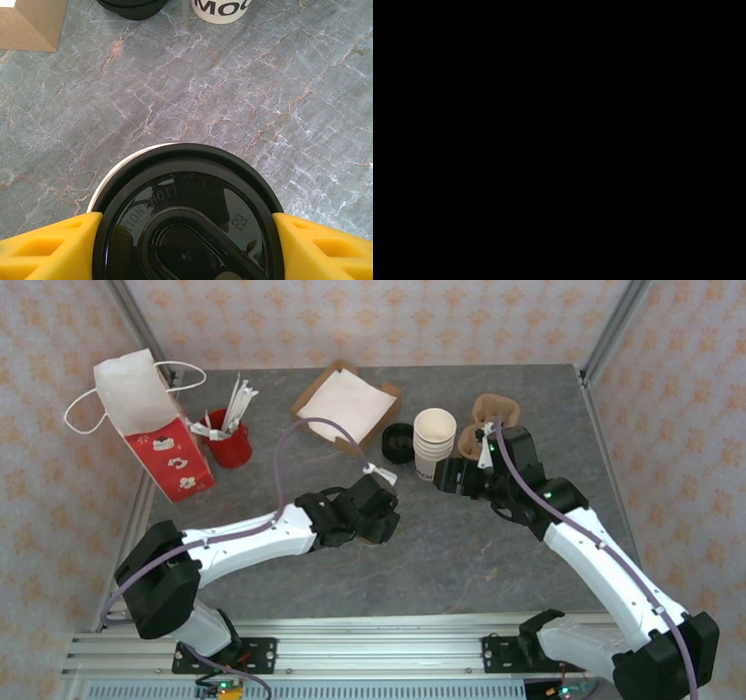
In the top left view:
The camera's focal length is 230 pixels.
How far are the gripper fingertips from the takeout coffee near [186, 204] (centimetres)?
1.2 cm

